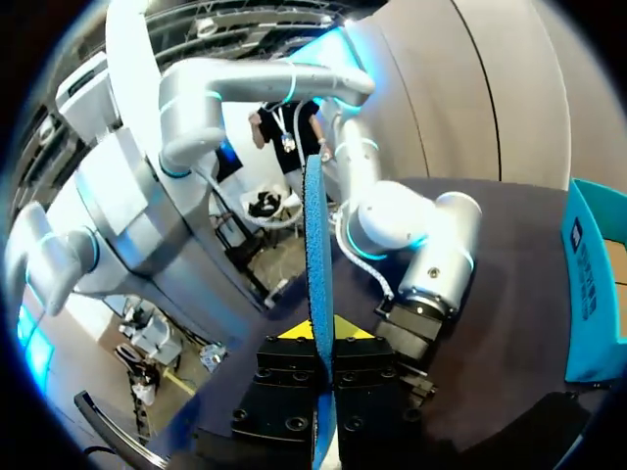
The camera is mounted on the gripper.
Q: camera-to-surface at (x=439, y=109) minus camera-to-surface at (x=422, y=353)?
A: Roughly 960 mm.
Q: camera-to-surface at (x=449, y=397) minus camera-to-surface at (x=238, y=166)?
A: Roughly -2195 mm.
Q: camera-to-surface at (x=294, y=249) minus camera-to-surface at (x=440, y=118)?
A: Roughly 983 mm.
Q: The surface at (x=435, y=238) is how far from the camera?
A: The camera is 260 mm from the surface at (x=435, y=238).
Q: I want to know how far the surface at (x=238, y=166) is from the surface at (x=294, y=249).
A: About 1338 mm.
